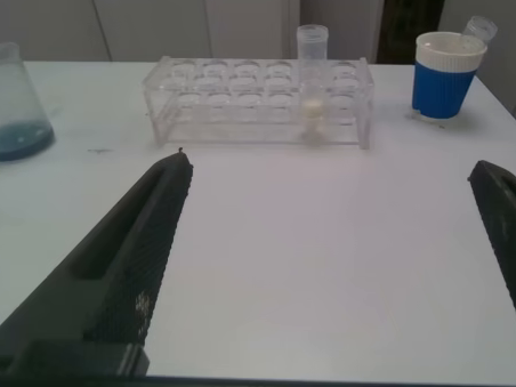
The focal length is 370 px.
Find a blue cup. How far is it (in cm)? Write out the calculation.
Pixel: (451, 78)
Opposite edges: (446, 118), (452, 33)
Span in pixels = sqrt((452 - 446)^2 + (118 - 33)^2) = 85 px
Real span ≈ 10.3 cm
Depth = focal length * real span / span in pixels = 370 * 10.3 / 85 = 44.8 cm
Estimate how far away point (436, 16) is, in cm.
250.6
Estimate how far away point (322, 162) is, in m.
0.39
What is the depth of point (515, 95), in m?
1.54
